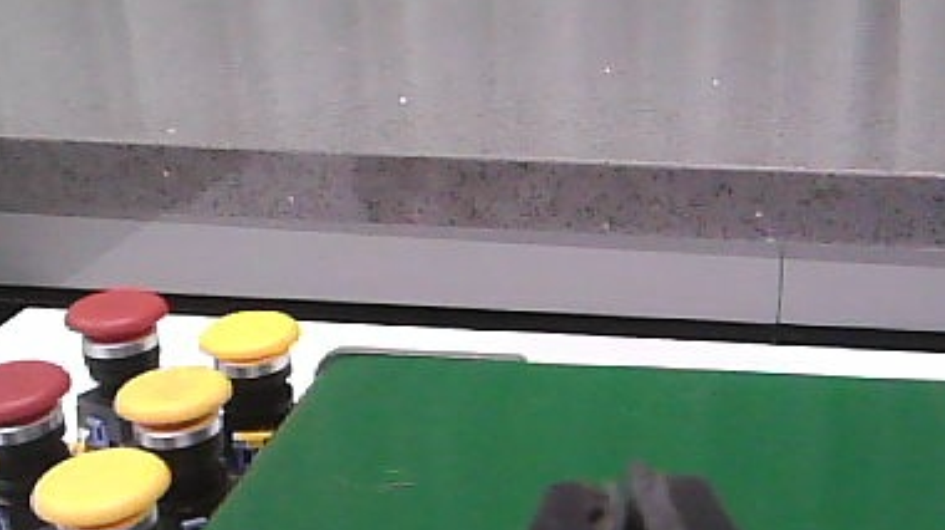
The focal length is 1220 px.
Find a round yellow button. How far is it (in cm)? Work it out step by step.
Location: (244, 337)
Edge pixels: (202, 337), (299, 337)
Size in pixels = 299 - 202 = 97 px
True size ~ 3.7 cm
Depth = focal length * true size / size in pixels = 1220 * 3.7 / 97 = 46.5 cm
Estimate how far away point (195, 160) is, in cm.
63.9
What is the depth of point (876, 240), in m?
0.606
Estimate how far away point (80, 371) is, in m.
0.598
